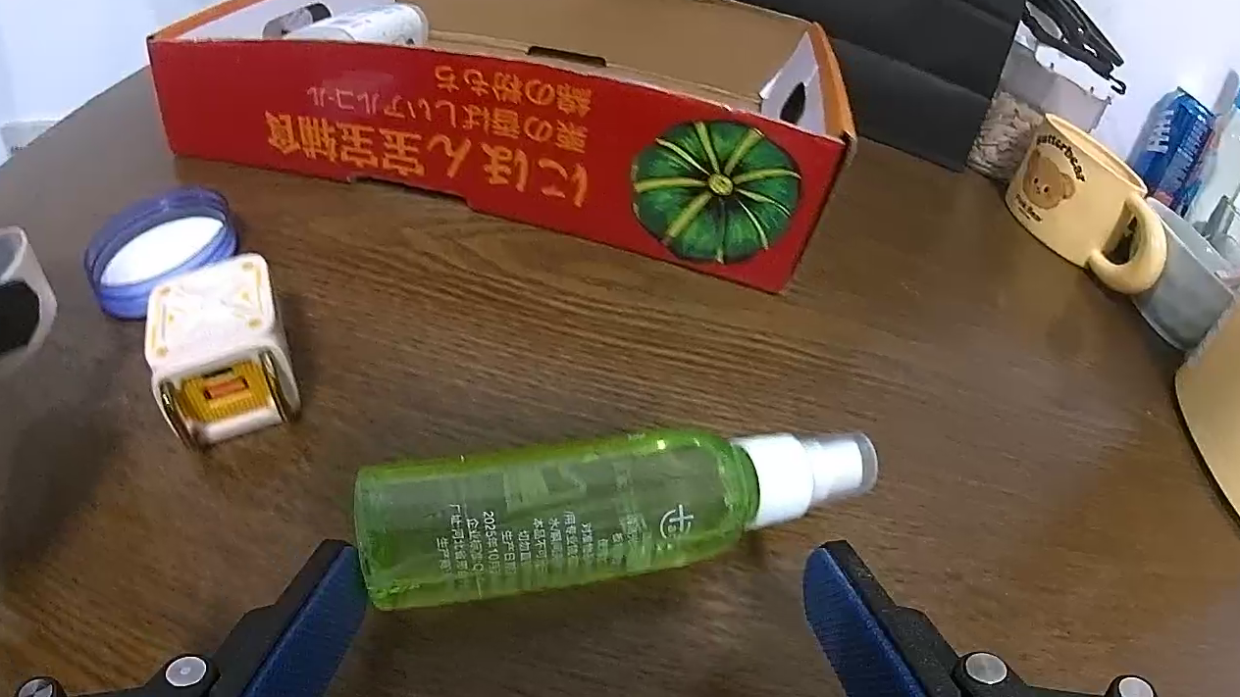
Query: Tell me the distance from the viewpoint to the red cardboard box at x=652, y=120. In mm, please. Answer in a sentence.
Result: The camera sees the red cardboard box at x=652, y=120 at a depth of 185 millimeters.
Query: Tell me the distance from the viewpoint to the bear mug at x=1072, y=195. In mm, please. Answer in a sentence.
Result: The camera sees the bear mug at x=1072, y=195 at a depth of 284 millimeters.
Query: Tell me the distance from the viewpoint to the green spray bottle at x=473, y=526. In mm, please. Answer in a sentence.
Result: The camera sees the green spray bottle at x=473, y=526 at a depth of 112 millimeters.
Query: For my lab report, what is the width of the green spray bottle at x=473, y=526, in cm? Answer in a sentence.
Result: The true width of the green spray bottle at x=473, y=526 is 2.9 centimeters.
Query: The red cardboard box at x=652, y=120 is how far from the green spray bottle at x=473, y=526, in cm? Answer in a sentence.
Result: The actual distance between the green spray bottle at x=473, y=526 and the red cardboard box at x=652, y=120 is close to 14.2 centimeters.
